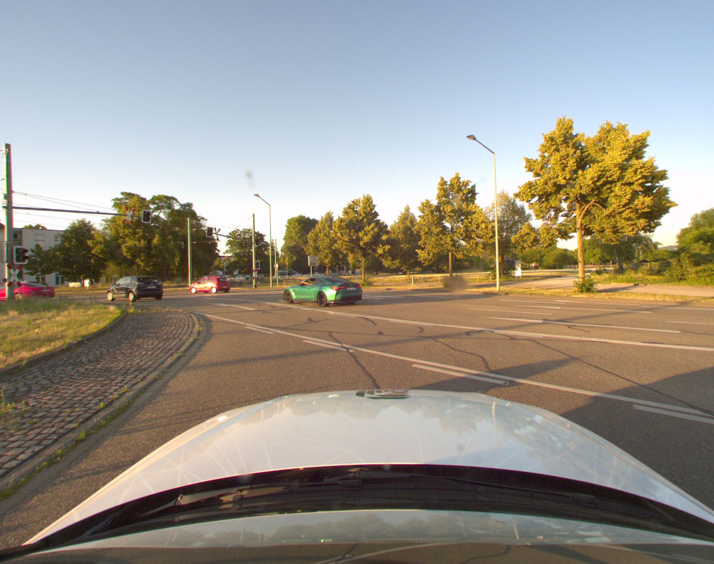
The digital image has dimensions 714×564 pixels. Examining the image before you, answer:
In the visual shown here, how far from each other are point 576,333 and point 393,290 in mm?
19426

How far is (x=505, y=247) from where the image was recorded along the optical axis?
103 feet

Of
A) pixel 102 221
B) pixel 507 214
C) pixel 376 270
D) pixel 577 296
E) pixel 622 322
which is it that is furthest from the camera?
pixel 376 270

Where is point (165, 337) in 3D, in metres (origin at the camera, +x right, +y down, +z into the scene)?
(-4.35, 1.24, 7.83)

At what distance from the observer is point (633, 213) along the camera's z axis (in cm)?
1691

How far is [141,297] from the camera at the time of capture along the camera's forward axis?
2060 cm

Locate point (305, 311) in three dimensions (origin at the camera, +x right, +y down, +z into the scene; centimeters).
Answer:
(-196, 113, 1309)

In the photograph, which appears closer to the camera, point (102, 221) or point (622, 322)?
point (622, 322)

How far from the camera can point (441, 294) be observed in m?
21.0

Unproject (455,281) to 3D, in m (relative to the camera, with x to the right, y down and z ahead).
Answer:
(8.15, -0.06, 26.10)

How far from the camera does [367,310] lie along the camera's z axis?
12.8 meters

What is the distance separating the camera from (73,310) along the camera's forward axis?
1324 centimetres

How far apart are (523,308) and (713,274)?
20349 mm

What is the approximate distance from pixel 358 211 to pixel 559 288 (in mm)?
19074

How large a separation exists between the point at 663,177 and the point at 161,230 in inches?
1951

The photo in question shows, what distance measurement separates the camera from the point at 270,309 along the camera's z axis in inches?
553

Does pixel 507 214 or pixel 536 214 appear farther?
pixel 507 214

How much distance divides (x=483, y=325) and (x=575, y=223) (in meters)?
14.8

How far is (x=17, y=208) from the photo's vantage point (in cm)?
1912

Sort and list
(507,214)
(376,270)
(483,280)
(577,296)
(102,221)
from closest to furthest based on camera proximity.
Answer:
(577,296) < (507,214) < (483,280) < (102,221) < (376,270)

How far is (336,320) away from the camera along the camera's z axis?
10396mm

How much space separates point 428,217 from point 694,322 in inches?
697

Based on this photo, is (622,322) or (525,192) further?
(525,192)
